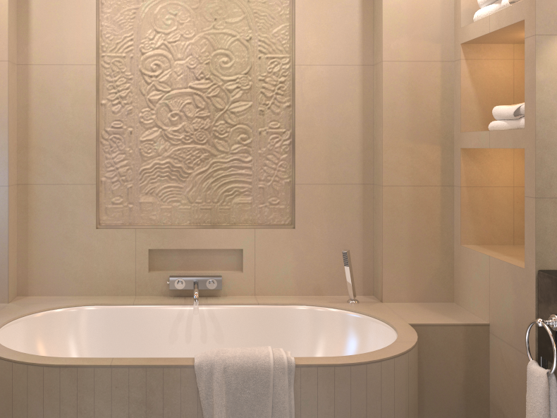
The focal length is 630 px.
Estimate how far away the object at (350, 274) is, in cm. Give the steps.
Edge pixels: (344, 250), (353, 303)
True size ≈ 27.4 cm
Apparent size = sqrt((353 - 344)^2 + (303 - 250)^2) = 54 px
Depth = focal length * true size / apparent size = 630 * 27.4 / 54 = 319.7 cm
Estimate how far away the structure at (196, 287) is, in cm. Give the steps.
Edge pixels: (169, 288), (221, 287)
True size ≈ 27.2 cm
Apparent size = sqrt((221 - 169)^2 + (288 - 287)^2) = 52 px
Depth = focal length * true size / apparent size = 630 * 27.2 / 52 = 329.5 cm
